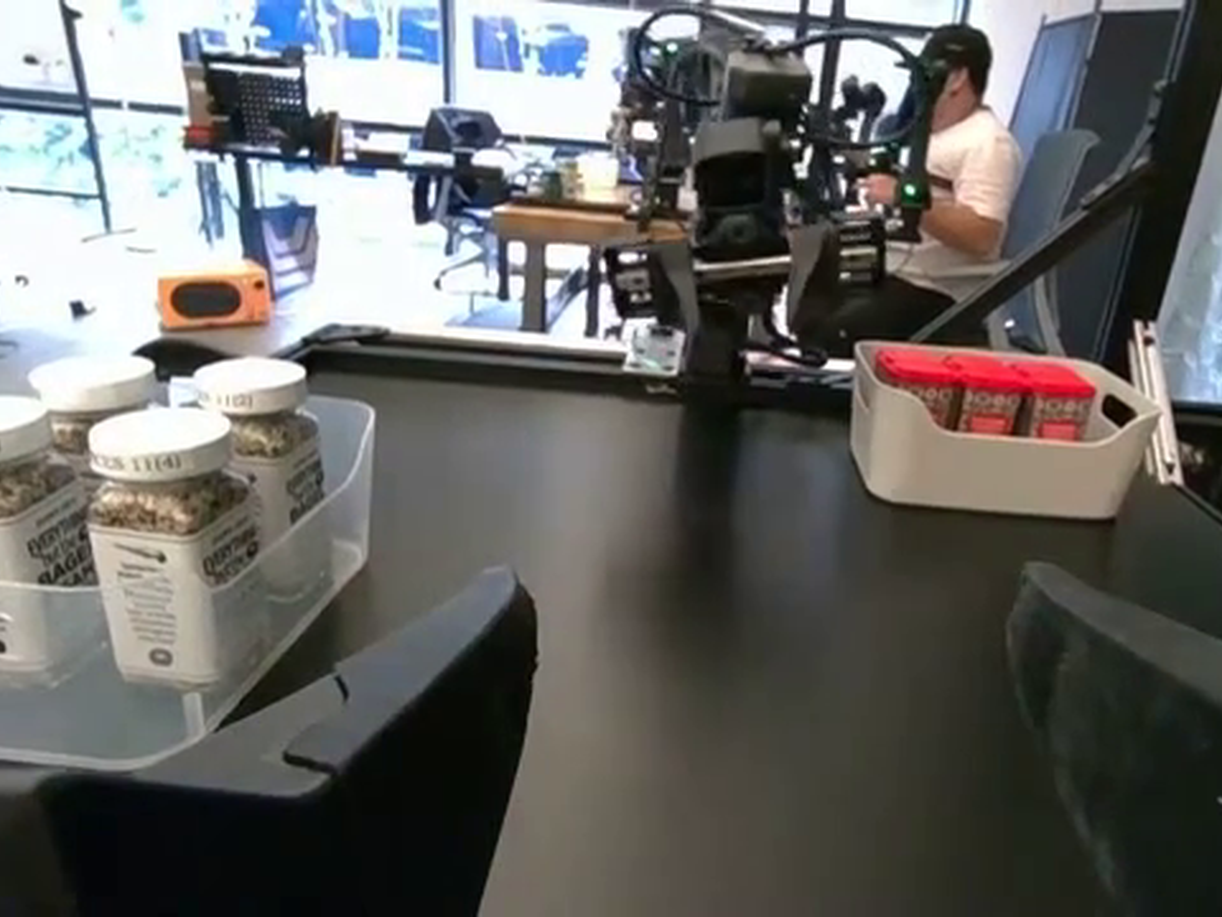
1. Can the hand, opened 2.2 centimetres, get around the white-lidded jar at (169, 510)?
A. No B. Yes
A
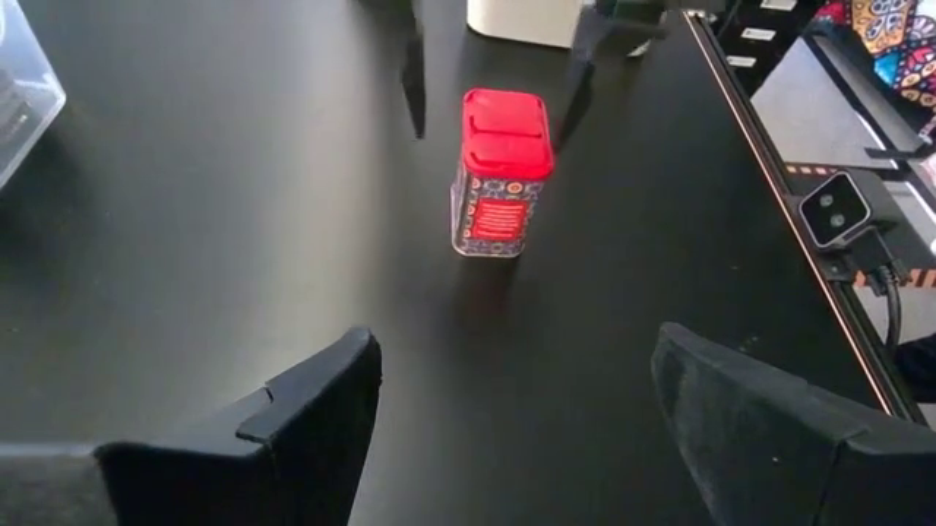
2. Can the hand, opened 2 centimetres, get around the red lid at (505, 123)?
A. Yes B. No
B
